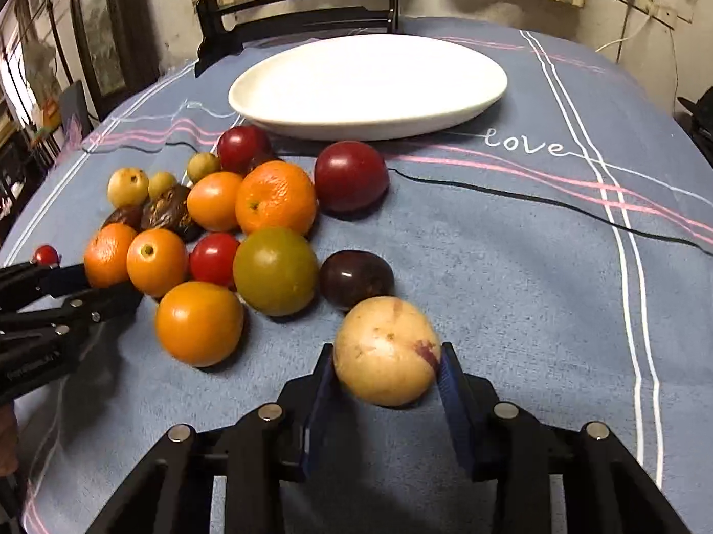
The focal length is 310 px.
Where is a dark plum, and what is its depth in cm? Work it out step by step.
Location: (356, 279)
Opposite edges: (319, 289), (389, 264)
Size in pixels = √((389 - 319)² + (289 - 264)²) = 74 px
True size ≈ 3.1 cm
Depth = focal length · true size / size in pixels = 310 · 3.1 / 74 = 13.0 cm
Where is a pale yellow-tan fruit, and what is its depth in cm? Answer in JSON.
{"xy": [387, 350], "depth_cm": 10.2}
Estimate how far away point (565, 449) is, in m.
0.07
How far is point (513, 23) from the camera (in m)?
0.75
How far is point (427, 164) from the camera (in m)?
0.19
